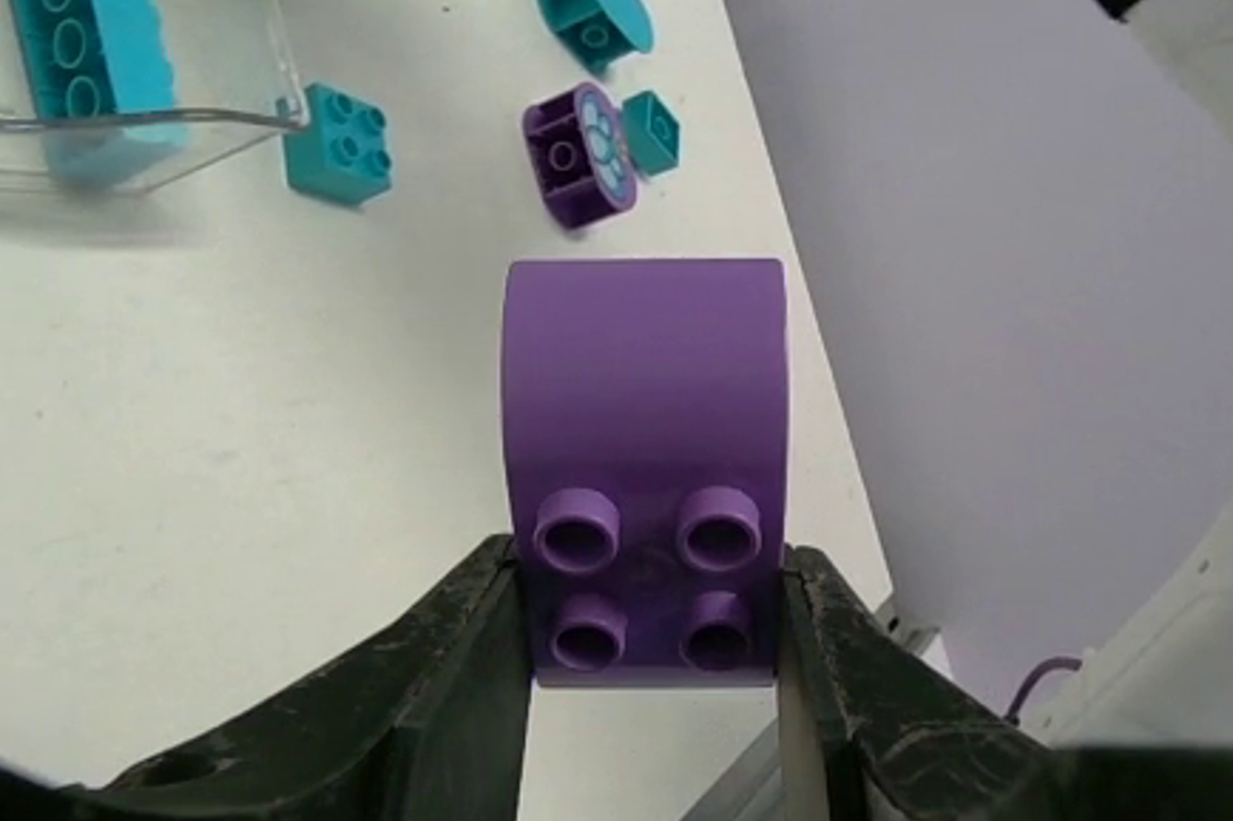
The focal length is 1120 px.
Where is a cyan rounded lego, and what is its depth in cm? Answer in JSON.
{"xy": [595, 12], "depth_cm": 56.3}
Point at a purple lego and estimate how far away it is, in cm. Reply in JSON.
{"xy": [646, 367], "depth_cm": 12.5}
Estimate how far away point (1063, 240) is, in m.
0.797
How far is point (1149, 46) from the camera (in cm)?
33.1
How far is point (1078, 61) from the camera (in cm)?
77.3
